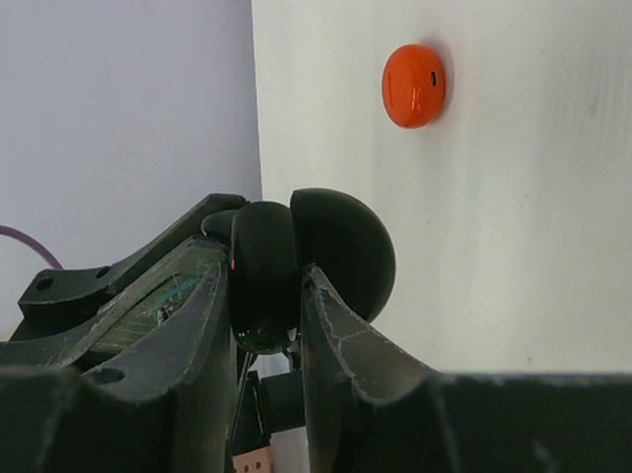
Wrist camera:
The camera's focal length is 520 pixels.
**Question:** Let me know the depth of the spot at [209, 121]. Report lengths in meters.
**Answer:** I'd say 0.772 meters.

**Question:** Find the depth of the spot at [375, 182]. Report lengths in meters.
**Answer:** Estimated at 0.402 meters.

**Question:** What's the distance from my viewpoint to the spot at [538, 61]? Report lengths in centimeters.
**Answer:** The depth is 23.0 centimeters.

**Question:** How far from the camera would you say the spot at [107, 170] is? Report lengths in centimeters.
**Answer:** It's roughly 74.7 centimeters from the lens.

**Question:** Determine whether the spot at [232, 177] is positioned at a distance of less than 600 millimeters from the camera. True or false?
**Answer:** false

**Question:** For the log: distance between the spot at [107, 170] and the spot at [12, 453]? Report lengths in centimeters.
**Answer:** I'd say 78.2 centimeters.

